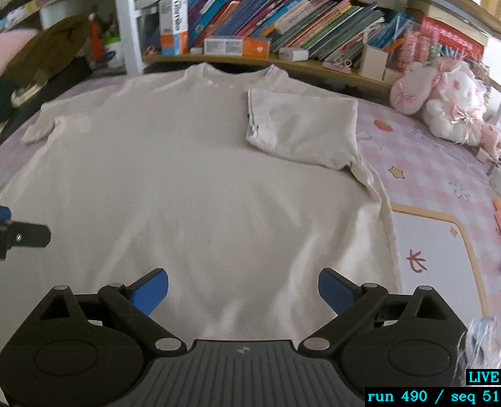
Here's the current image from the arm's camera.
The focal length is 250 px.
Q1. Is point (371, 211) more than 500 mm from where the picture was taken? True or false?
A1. False

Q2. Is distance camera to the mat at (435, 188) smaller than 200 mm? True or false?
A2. False

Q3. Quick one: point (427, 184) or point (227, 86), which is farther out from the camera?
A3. Point (227, 86)

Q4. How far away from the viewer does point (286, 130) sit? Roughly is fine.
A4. Roughly 326 mm

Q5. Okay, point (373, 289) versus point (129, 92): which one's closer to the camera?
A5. Point (373, 289)

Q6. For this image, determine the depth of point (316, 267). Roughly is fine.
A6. Roughly 189 mm

